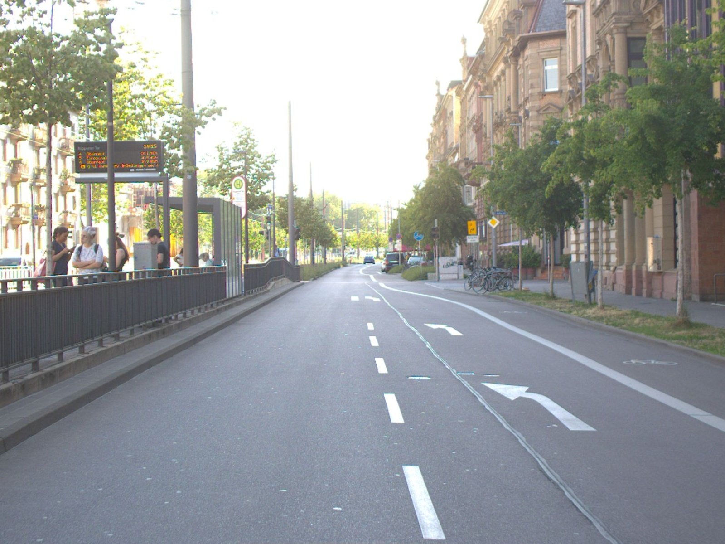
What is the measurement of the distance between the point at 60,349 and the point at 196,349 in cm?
779

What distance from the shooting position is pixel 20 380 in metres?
14.7

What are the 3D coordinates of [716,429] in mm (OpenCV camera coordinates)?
(3284, 1453, 14505)

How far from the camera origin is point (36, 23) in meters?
20.6

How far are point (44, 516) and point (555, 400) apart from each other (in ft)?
29.6

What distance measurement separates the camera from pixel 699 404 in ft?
55.9

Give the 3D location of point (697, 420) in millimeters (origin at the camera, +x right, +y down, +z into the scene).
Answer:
(3311, 1457, 15432)

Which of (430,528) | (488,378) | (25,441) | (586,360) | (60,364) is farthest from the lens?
(586,360)

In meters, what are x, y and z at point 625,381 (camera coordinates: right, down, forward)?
(3.35, 1.38, 19.84)

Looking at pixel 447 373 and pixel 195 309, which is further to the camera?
pixel 195 309

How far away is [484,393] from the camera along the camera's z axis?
1775 cm

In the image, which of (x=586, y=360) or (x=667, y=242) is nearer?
(x=586, y=360)

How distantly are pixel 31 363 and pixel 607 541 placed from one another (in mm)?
8054

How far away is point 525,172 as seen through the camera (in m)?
50.9

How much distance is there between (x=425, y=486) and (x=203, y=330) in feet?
59.3

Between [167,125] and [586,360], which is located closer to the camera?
[586,360]

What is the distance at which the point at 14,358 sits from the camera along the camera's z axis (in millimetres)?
14477

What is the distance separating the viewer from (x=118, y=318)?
813 inches

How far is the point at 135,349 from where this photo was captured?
21.3m

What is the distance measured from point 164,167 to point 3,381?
1468 cm

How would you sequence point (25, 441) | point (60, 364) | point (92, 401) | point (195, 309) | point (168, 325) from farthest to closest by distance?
point (195, 309) > point (168, 325) > point (60, 364) > point (92, 401) > point (25, 441)

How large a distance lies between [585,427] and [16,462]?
5.61 m

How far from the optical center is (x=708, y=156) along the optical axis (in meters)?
31.7
